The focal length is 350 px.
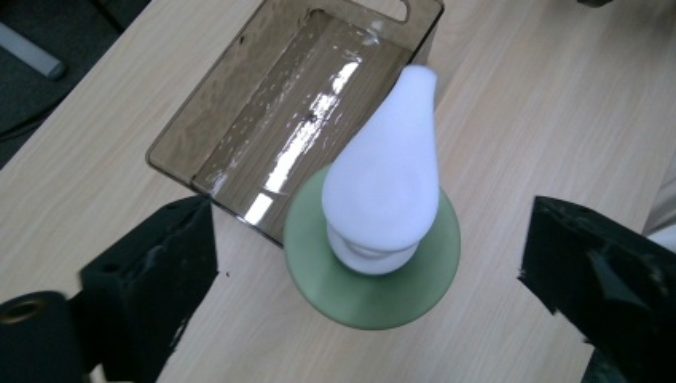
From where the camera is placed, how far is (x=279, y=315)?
32.1 cm

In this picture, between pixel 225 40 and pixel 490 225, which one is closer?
pixel 490 225

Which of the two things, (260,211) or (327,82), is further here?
(327,82)

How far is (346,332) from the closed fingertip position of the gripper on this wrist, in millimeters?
234

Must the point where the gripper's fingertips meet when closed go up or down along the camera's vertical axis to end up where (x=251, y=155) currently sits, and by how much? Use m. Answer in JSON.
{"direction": "up", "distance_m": 0.046}

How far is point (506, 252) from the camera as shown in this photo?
32.3cm

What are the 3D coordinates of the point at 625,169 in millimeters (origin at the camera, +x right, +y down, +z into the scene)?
(282, -21, 336)

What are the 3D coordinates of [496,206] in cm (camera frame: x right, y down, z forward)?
(15.4, 1.4, 33.4)

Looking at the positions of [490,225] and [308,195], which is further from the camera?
[490,225]

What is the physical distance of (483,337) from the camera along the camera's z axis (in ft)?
1.001

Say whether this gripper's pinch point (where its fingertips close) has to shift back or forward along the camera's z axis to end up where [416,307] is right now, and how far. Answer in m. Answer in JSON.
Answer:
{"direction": "forward", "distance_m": 0.032}

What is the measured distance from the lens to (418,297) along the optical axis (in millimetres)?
146

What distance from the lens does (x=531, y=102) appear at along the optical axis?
1.184 feet

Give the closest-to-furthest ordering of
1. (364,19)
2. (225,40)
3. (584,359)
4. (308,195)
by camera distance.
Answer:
(308,195), (584,359), (364,19), (225,40)

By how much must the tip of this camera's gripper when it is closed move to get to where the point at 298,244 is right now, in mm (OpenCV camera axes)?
(-27, 16, 42)

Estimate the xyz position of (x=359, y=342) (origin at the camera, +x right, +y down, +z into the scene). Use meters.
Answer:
(0.019, 0.135, 0.311)

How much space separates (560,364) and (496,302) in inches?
2.77

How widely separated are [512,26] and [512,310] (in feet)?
1.005

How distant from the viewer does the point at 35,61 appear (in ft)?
3.647

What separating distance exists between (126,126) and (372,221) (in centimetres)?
39.8

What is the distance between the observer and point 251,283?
13.02 inches

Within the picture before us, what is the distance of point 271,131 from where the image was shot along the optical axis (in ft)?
1.215

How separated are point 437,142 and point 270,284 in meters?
0.219

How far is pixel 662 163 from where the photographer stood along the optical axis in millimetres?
336

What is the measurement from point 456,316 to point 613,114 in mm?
264

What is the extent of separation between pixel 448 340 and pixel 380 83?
0.266 metres

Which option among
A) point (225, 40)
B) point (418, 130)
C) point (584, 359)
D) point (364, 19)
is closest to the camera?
point (418, 130)
